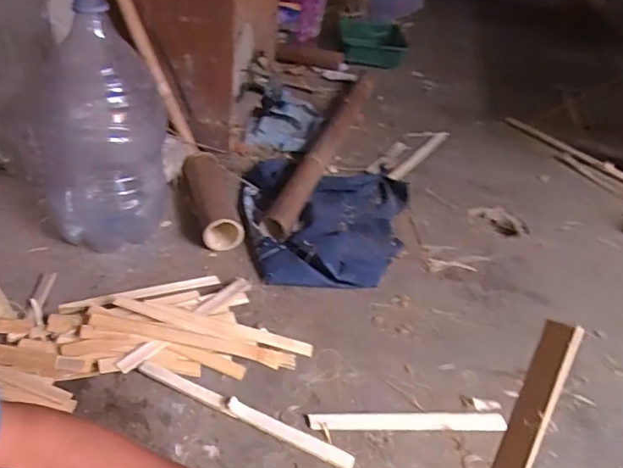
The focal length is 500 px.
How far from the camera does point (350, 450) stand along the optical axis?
2.454ft

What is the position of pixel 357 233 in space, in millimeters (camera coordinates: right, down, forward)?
(93, 1, 1156)

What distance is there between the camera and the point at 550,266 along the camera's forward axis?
3.875 feet

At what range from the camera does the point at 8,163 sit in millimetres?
1117

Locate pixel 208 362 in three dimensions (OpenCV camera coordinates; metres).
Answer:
(-0.175, 0.216, 0.821)

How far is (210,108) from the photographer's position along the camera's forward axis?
131.0 centimetres

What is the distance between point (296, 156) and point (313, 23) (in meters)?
0.925

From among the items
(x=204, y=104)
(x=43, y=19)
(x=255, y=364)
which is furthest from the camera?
(x=204, y=104)

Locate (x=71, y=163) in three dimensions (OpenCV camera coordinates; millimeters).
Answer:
(-512, -151, 1010)

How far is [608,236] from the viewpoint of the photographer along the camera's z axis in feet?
4.241

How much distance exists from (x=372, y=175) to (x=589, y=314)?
1.881 ft

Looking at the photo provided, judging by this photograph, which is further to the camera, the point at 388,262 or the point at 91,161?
the point at 388,262

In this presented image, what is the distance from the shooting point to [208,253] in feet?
3.436

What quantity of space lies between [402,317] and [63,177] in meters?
0.783

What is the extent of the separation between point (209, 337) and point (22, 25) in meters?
0.770

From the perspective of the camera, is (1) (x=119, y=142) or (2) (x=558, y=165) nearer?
(1) (x=119, y=142)

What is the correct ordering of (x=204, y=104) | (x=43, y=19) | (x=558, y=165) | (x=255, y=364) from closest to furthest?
(x=255, y=364)
(x=43, y=19)
(x=204, y=104)
(x=558, y=165)

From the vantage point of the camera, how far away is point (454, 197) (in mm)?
1381

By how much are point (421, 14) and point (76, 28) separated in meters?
1.915

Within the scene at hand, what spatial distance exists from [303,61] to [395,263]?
1.185m

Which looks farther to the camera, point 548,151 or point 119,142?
point 548,151

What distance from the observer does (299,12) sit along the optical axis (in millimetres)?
2012

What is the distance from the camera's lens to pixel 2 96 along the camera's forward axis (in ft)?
3.373
